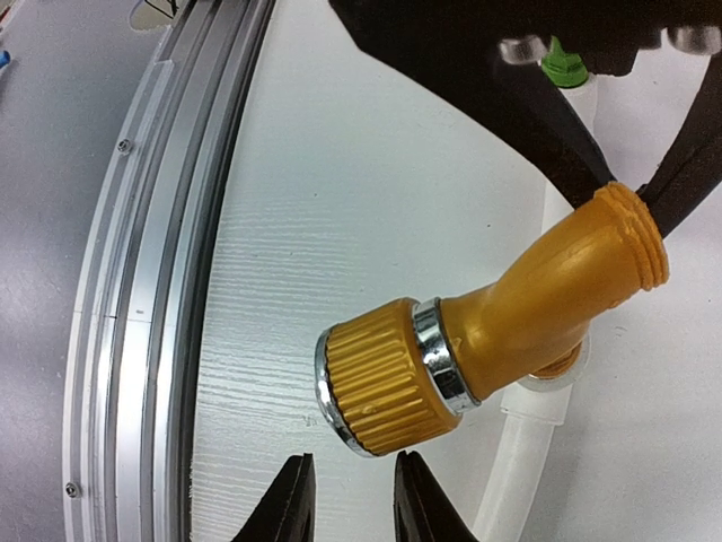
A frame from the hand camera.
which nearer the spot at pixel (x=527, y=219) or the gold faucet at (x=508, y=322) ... The gold faucet at (x=508, y=322)
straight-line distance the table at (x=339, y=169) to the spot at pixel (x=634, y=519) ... 0.29 meters
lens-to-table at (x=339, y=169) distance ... 0.23 meters
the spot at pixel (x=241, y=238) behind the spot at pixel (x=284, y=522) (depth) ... 0.17 meters
